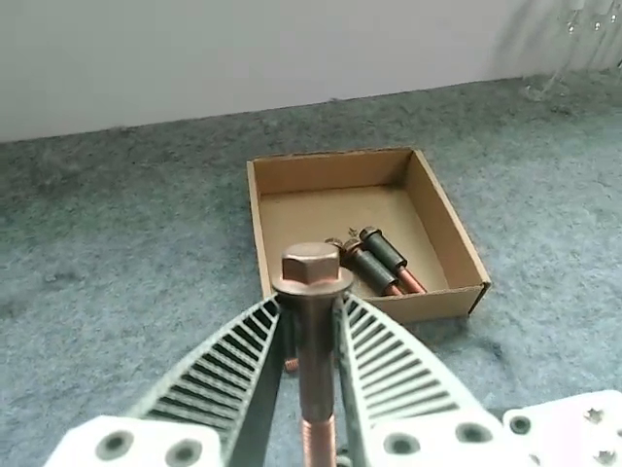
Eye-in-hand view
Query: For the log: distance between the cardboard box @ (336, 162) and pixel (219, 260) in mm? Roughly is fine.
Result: ~135 mm
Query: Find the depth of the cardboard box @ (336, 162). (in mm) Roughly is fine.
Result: ~391 mm
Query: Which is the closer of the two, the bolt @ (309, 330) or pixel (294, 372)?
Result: the bolt @ (309, 330)
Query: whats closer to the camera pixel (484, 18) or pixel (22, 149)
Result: pixel (22, 149)
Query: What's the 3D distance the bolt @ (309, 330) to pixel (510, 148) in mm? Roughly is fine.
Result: ~434 mm
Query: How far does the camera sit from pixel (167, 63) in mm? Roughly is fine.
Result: ~444 mm
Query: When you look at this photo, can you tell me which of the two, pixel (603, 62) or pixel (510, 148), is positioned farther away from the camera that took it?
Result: pixel (603, 62)
